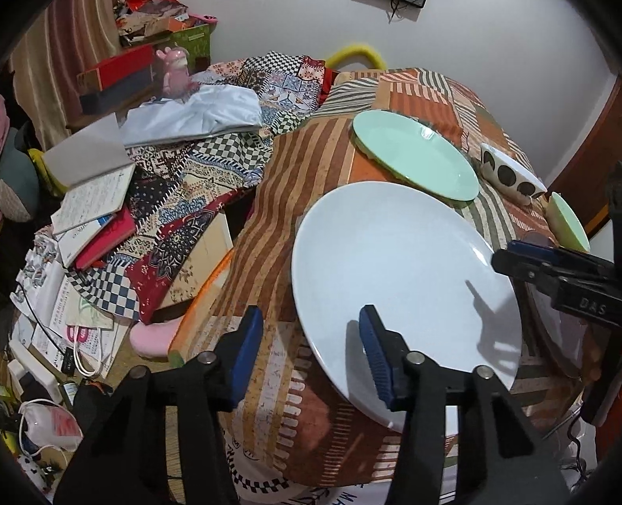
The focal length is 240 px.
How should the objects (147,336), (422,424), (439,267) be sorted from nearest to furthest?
(422,424)
(439,267)
(147,336)

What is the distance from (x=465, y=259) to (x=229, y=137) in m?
0.502

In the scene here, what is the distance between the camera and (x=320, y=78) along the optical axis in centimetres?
78.3

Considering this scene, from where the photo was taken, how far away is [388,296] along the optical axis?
145 mm

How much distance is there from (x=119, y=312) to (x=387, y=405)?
1.191 ft

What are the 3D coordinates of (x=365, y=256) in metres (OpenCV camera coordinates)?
(0.035, 0.002, 0.155)

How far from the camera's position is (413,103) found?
1.313ft

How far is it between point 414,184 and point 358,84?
481mm

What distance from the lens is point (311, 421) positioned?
10.4cm

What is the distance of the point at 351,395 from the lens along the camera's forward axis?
3.50 inches

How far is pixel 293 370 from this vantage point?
0.394 ft

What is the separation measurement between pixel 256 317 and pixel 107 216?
0.411m

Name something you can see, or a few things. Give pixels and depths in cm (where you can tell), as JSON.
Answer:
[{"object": "green bowl", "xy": [568, 224]}, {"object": "white plate", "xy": [399, 279], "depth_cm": 15.4}]

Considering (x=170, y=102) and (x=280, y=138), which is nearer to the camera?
(x=280, y=138)

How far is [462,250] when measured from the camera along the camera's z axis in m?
0.185

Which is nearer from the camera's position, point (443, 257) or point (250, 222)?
point (443, 257)

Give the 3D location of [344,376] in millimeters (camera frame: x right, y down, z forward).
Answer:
(14, 54, 95)

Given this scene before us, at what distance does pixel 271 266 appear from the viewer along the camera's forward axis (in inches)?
7.08
